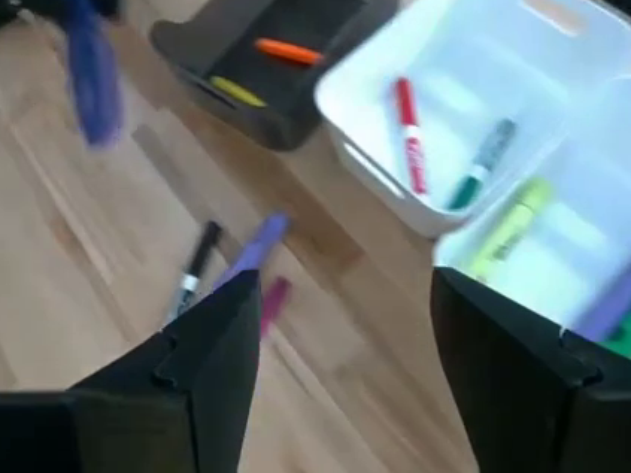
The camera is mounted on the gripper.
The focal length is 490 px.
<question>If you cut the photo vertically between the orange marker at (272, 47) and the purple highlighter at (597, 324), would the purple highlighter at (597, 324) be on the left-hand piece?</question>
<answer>No.</answer>
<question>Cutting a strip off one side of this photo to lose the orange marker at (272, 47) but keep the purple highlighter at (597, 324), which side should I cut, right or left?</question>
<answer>Left.</answer>
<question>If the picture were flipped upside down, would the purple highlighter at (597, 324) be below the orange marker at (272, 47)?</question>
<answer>No.</answer>
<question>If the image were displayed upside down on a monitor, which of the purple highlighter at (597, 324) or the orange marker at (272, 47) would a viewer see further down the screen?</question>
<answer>The orange marker.</answer>
